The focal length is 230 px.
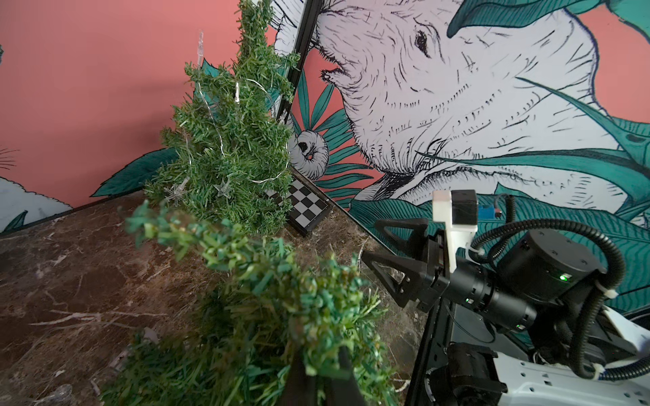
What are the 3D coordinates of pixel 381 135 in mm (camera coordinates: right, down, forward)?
(180, -169, 663)

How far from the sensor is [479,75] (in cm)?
49.0

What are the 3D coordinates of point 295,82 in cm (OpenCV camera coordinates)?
(-7.8, -35.7, 75.9)

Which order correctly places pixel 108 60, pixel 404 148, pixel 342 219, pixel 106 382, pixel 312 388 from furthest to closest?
pixel 342 219 → pixel 404 148 → pixel 108 60 → pixel 106 382 → pixel 312 388

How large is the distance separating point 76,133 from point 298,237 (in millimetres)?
484

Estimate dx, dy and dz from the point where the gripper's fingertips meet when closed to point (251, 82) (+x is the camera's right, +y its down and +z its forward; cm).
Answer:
(-8.8, -19.0, 20.1)

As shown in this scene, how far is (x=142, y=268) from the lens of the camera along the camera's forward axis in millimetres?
430

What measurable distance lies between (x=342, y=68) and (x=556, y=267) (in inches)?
24.59

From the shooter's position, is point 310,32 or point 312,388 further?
point 310,32

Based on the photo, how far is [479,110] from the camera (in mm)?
510

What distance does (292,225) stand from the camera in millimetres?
628

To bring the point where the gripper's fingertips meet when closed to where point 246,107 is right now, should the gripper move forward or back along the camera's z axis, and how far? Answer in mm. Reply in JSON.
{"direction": "forward", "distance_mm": 217}

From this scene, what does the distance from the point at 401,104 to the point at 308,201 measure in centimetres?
35.7

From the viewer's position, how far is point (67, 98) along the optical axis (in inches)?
14.84

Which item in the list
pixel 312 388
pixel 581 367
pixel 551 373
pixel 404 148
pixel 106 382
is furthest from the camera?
pixel 404 148

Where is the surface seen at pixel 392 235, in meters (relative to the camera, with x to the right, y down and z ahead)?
(0.120, 0.059, 0.371)

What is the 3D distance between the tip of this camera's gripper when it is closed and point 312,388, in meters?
0.03

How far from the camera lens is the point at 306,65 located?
0.72 meters

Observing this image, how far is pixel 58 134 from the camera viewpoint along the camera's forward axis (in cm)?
39.4

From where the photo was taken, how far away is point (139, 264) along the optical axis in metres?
0.43

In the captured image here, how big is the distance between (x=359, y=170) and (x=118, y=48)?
614mm

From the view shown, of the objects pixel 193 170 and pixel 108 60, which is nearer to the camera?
pixel 193 170

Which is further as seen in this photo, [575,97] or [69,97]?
[575,97]

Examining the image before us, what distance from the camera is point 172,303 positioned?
0.41 metres

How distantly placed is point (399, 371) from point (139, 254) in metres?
0.57

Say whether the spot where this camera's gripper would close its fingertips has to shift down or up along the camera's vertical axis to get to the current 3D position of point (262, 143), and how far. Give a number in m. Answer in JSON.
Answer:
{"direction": "up", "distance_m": 0.128}

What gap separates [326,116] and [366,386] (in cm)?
72.3
